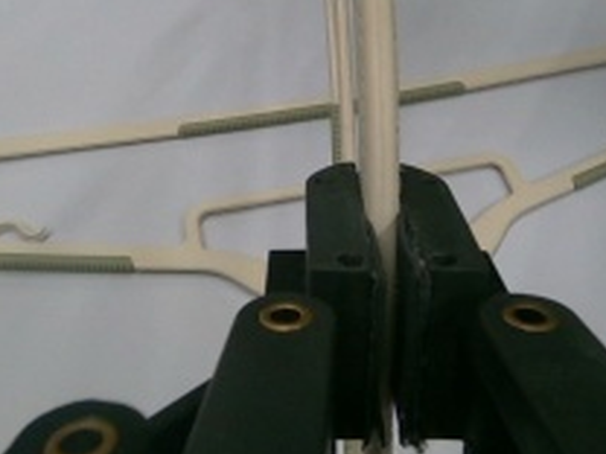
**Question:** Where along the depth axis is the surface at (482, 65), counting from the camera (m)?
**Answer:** The camera is 0.342 m from the surface at (482, 65).

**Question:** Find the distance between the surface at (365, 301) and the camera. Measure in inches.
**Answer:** 3.2 in or so.

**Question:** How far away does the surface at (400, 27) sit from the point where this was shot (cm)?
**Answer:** Around 36.0 cm.

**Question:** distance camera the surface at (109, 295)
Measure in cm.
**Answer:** Somewhere near 26.3 cm.

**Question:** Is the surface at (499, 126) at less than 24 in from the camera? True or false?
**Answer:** true

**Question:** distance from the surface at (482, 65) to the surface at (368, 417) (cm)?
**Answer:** approx 29.6 cm

